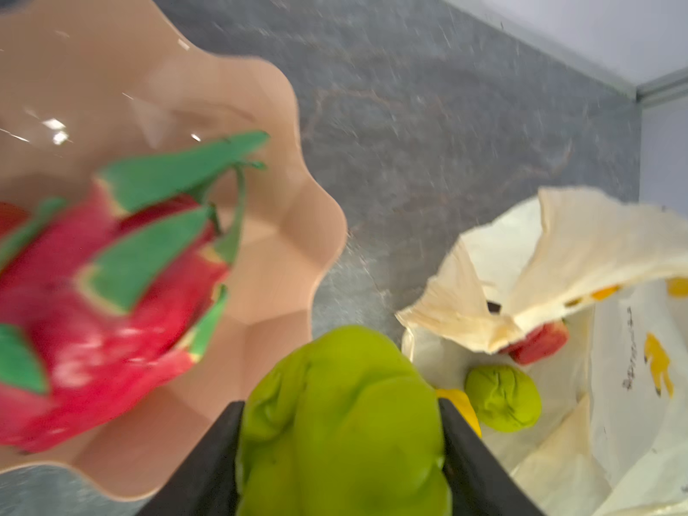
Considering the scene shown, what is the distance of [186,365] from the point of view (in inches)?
6.13

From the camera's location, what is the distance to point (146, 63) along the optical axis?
170mm

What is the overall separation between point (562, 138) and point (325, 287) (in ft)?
1.35

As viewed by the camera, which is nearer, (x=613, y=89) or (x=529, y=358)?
(x=529, y=358)

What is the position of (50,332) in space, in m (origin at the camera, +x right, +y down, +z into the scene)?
(-0.113, 0.027, 0.107)

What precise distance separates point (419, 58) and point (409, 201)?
144 millimetres

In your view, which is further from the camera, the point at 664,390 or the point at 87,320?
the point at 664,390

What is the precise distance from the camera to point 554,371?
0.42 meters

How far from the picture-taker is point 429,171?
1.051ft

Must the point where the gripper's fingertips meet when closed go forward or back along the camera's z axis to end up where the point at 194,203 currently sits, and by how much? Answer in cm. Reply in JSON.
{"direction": "forward", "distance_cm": 5.9}

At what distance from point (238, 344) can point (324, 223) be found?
10.7 centimetres

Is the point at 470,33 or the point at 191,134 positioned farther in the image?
the point at 470,33

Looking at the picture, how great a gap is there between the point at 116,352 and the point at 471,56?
42.2 cm

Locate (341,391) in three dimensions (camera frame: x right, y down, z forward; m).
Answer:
(-0.001, 0.032, 0.076)

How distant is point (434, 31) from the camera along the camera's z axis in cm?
32.0

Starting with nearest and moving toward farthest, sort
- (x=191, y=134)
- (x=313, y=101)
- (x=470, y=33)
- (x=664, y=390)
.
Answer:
(x=191, y=134) < (x=313, y=101) < (x=664, y=390) < (x=470, y=33)

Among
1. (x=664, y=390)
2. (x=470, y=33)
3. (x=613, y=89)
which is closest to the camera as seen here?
(x=664, y=390)

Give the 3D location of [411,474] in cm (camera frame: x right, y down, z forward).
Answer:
(1.5, 4.6, 6.7)

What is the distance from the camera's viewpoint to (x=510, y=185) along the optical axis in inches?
14.93

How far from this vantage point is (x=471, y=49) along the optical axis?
34.5cm

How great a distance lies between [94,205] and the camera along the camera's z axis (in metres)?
0.12

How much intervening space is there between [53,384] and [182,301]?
53 mm

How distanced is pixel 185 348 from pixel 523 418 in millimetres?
324

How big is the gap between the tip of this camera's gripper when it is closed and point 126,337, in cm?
9.3

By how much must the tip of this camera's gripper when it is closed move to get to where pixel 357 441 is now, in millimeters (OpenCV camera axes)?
(8, -10, -26)

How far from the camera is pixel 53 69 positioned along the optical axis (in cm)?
15.4

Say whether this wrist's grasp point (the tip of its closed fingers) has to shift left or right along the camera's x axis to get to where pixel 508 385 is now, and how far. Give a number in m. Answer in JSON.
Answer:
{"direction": "right", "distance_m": 0.170}
